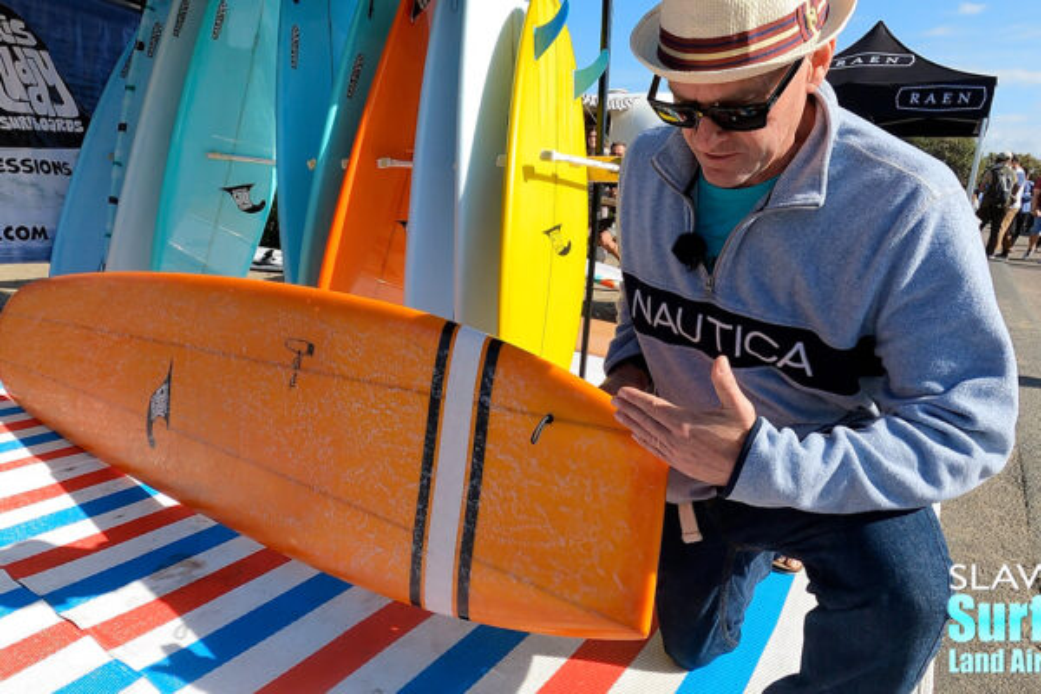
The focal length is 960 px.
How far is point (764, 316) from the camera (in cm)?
117.1
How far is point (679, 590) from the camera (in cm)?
137.1
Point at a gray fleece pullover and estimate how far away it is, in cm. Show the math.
Location: (828, 321)
Opposite edges: (630, 148), (998, 471)
Size in pixels = √((998 - 630)² + (471 - 148)²) = 490 px
Physical size ≈ 56.1 cm
Distance = focal length × physical size / size in pixels = 960 × 56.1 / 490 = 109.9 cm
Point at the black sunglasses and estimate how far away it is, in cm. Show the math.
Location: (719, 111)
Opposite edges: (654, 111), (779, 98)
Size in pixels = √((779 - 654)² + (111 - 98)²) = 126 px
Physical size ≈ 14.2 cm
Distance = focal length × physical size / size in pixels = 960 × 14.2 / 126 = 108.2 cm
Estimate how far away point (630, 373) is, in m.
1.405
